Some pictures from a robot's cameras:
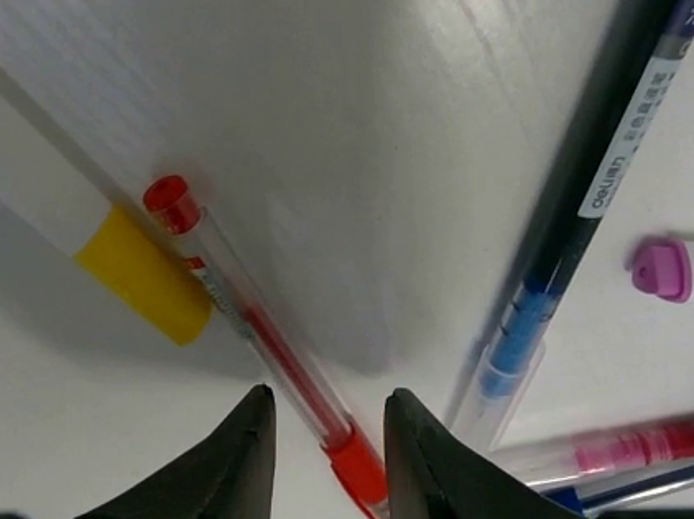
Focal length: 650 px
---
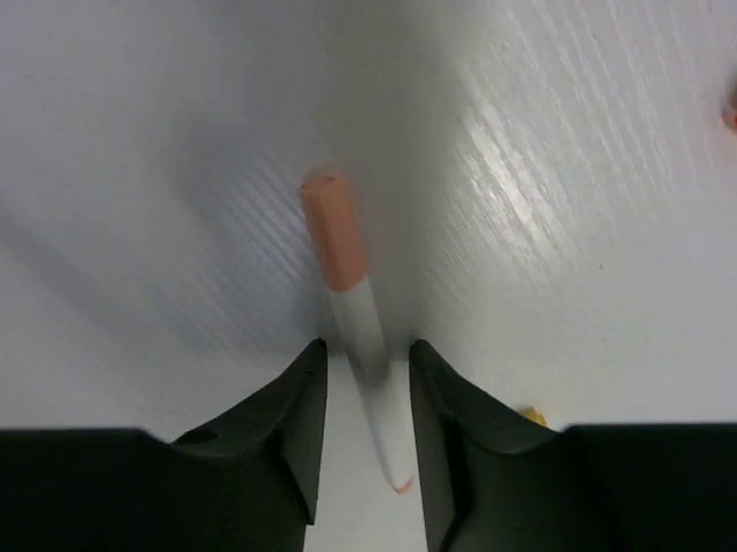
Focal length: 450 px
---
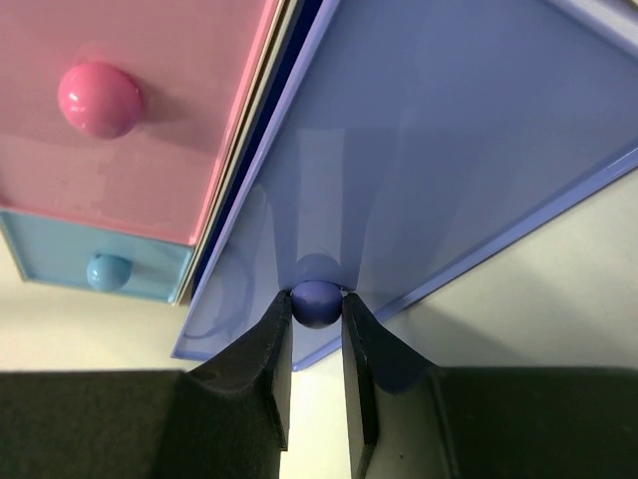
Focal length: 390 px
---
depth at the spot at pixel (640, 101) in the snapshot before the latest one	109 millimeters
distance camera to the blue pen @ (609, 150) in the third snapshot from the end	110 millimeters
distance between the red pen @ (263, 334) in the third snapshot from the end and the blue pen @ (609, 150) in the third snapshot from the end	77 millimeters
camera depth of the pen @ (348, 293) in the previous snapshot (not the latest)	135 millimeters
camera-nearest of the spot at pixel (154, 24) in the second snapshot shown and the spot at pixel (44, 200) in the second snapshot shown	The spot at pixel (154, 24) in the second snapshot shown
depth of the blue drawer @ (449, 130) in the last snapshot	82 millimeters
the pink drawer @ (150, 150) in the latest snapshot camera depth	122 millimeters
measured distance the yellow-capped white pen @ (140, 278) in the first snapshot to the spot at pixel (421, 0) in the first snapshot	69 millimeters
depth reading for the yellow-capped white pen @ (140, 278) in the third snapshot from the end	121 millimeters
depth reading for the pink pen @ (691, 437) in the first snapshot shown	178 millimeters
